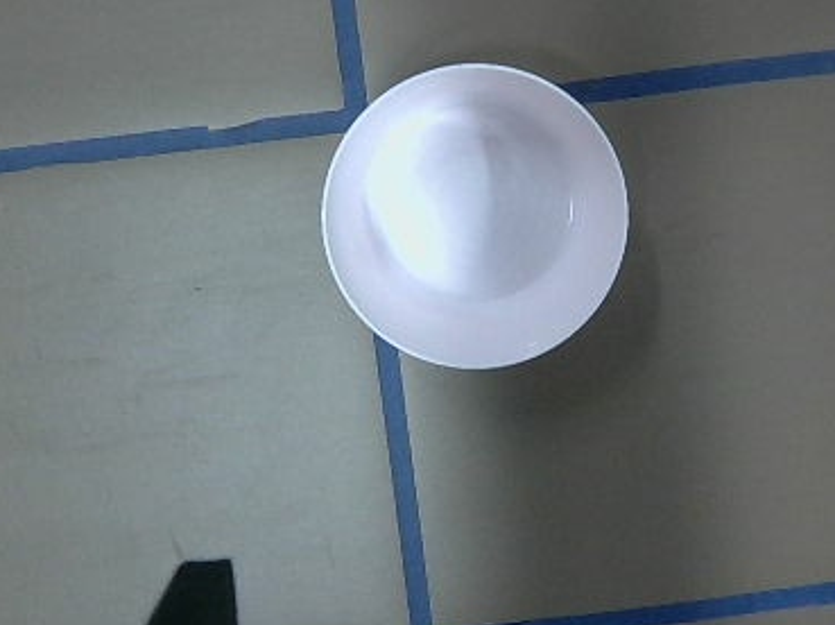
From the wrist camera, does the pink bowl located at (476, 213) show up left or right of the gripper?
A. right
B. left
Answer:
B
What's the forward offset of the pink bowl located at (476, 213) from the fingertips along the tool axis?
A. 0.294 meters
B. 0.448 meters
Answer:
A
